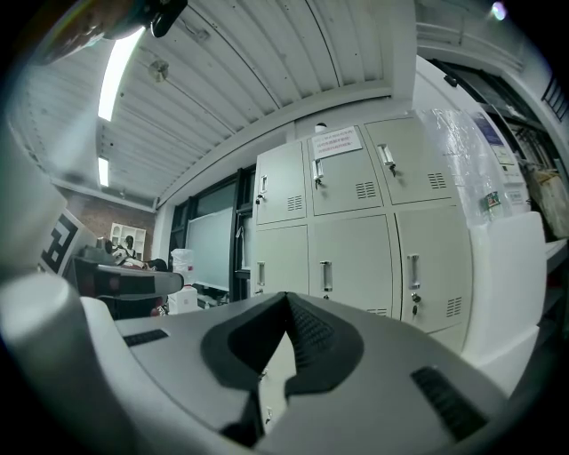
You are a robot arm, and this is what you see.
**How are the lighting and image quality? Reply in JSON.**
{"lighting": "bright strip lights on the ceiling", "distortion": "strong fisheye", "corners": "dark"}

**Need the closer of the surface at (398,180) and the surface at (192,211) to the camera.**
The surface at (398,180) is nearer.

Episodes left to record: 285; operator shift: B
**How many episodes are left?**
285 episodes

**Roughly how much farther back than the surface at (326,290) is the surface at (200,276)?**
Around 167.3 cm, I think.

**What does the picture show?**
A wide-angle view past a gripper towards a bank of pale metal lockers in a room with a white ribbed ceiling and strip lights.

